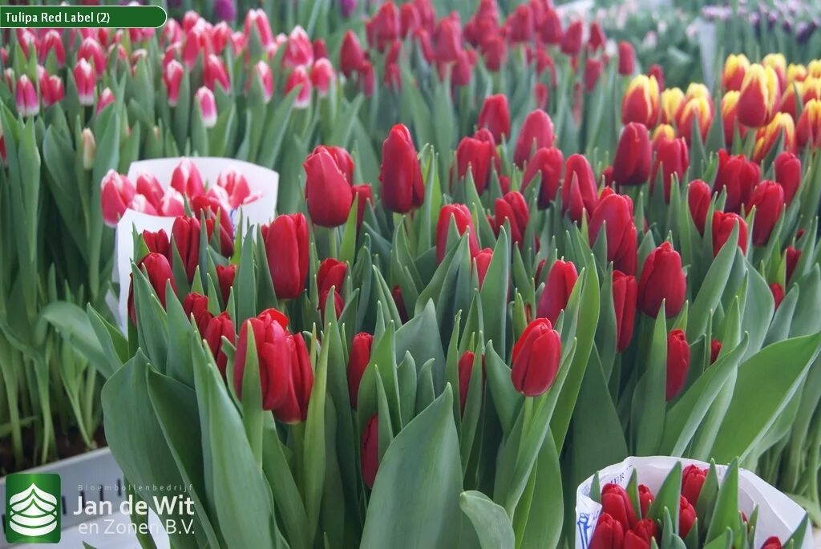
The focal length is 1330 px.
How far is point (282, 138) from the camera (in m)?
1.34
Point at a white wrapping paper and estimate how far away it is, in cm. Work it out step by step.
Position in the image: (210, 175)
Endpoints: (115, 248), (271, 170)
Apparent span = √((271 − 115)² + (248 − 170)²) = 174 px
True span ≈ 14.0 cm
Depth = focal length × true span / apparent span = 1330 × 14.0 / 174 = 107.0 cm
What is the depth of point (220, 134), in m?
1.30
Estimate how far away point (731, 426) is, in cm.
83.9
